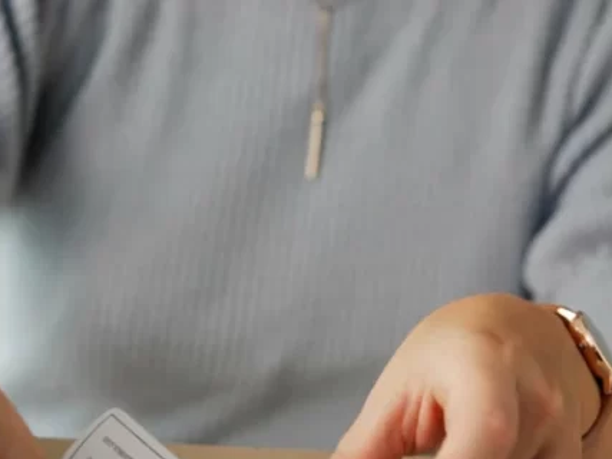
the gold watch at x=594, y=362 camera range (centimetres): 88.4
